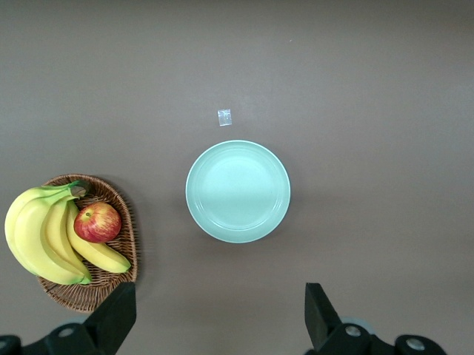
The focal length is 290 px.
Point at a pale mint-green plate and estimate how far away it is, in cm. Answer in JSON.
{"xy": [238, 183], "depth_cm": 55.9}
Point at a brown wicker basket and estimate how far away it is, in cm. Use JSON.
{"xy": [83, 299], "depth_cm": 57.9}
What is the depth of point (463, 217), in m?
0.56
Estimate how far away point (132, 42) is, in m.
0.53
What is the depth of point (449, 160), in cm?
55.1
